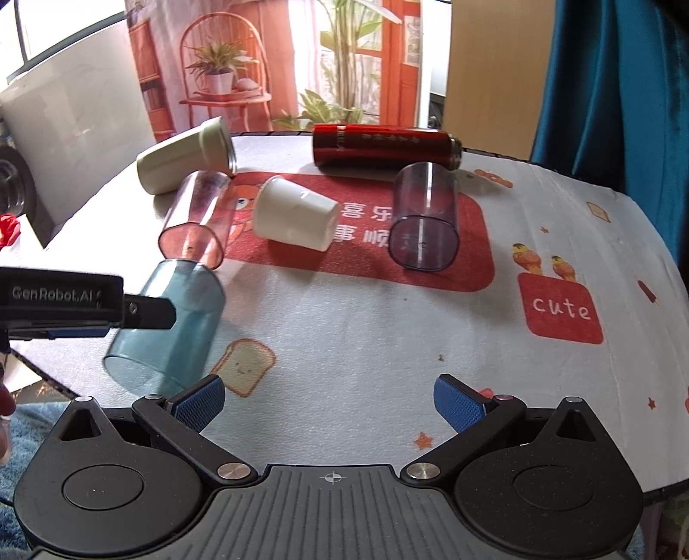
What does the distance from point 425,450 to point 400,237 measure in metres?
0.169

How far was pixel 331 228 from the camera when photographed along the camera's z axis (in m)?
0.287

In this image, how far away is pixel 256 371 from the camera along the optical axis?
0.228 metres

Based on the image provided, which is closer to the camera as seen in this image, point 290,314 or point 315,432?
point 315,432

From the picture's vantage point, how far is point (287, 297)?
272mm

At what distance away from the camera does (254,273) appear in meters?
0.292

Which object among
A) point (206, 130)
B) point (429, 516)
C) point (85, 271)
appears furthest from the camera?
point (206, 130)

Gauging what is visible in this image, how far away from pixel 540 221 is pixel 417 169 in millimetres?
186

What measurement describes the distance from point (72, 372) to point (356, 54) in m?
0.936

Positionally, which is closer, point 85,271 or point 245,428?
point 245,428

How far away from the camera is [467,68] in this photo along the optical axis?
571mm

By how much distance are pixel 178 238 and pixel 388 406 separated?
0.223m

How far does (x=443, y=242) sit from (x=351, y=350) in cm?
11.8

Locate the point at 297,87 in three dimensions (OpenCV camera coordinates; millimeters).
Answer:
(-98, -673, 847)

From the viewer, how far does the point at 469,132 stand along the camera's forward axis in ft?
2.234

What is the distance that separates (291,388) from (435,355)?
107mm

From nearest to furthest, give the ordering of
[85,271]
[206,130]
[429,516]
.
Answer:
[429,516] < [85,271] < [206,130]

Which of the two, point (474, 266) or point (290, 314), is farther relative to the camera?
point (474, 266)

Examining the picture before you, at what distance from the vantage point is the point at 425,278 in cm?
27.9

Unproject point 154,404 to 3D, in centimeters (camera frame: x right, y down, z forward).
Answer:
(-5.1, 3.0, 8.1)

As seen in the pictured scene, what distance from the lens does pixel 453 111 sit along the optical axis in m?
0.693

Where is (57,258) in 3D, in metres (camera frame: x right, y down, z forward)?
(-0.392, -0.062, 0.338)

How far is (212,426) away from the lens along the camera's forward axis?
0.202 metres
